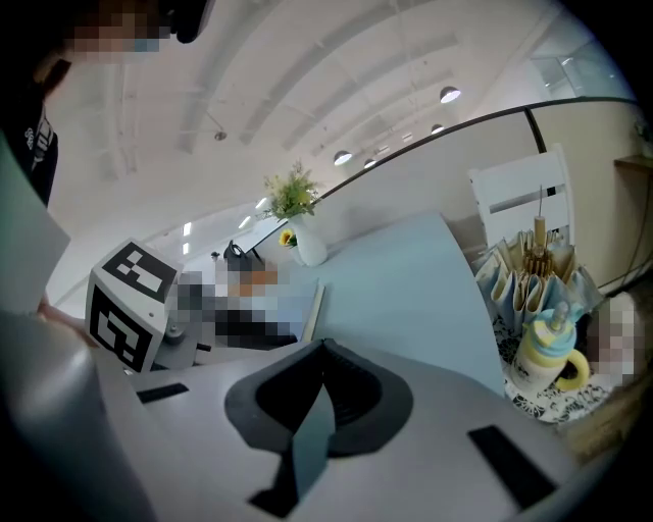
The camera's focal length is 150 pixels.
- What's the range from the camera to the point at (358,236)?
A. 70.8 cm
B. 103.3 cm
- A. 70.8 cm
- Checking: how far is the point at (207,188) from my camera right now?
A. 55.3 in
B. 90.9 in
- B. 90.9 in
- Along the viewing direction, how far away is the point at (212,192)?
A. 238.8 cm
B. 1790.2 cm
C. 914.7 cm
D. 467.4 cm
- A. 238.8 cm
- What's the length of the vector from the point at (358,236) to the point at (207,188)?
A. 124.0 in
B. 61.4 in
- A. 124.0 in
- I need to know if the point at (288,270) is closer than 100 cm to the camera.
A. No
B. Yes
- B. Yes
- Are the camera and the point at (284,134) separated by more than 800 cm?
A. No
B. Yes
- A. No
